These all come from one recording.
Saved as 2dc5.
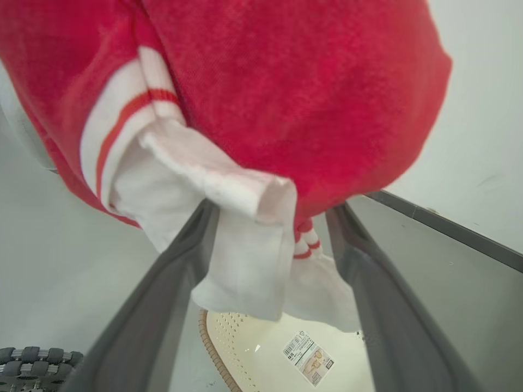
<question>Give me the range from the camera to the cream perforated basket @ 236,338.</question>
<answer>472 mm</answer>
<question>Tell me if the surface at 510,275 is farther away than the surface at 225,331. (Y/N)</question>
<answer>Y</answer>
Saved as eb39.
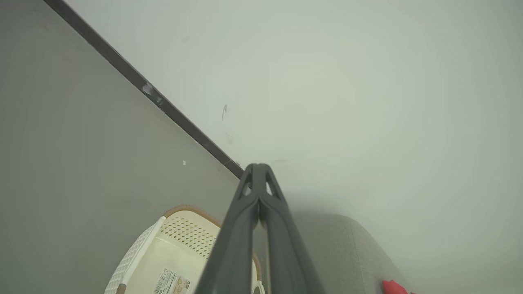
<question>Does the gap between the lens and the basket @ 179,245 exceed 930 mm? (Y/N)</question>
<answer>N</answer>
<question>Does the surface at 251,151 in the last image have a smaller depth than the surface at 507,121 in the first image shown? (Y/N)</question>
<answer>N</answer>
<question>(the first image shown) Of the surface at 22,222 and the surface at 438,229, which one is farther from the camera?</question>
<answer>the surface at 22,222</answer>
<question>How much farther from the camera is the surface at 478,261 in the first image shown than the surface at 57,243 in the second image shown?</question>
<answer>249 mm</answer>
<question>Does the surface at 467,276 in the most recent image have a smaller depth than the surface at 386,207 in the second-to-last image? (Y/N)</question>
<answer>N</answer>
